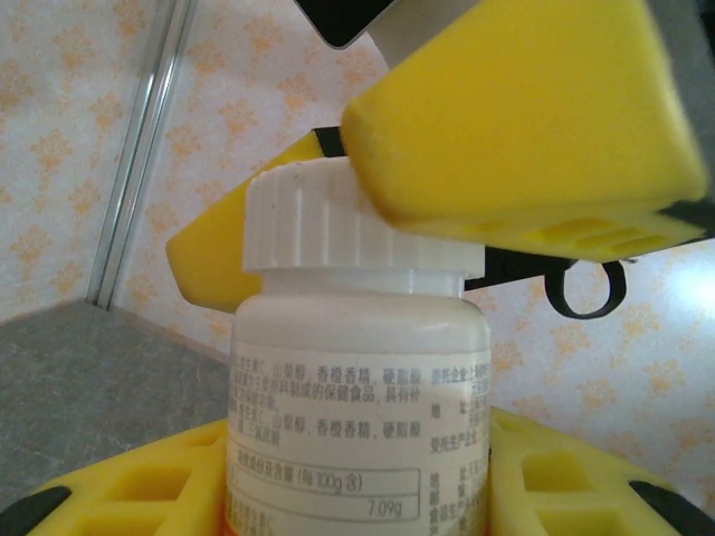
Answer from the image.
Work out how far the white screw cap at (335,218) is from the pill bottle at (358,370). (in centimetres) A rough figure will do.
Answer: around 2 cm
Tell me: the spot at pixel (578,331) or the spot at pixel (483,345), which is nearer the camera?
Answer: the spot at pixel (483,345)
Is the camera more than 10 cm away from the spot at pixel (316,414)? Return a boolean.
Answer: false
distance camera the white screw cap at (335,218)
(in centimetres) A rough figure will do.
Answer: around 6 cm
